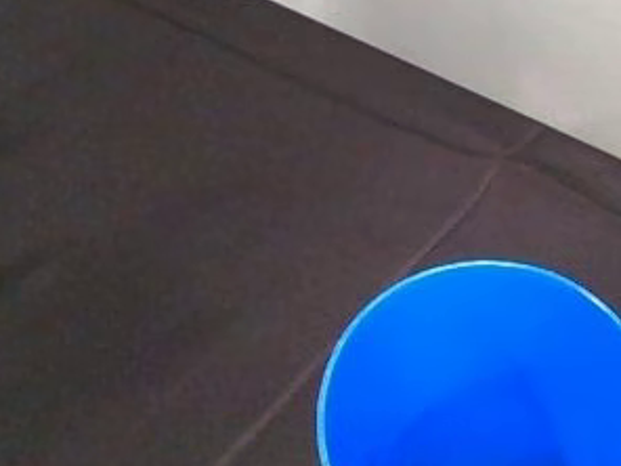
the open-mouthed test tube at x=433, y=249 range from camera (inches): Can't see any open-mouthed test tube
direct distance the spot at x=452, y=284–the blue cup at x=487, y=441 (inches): 1.7
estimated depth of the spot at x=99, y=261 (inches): 16.4
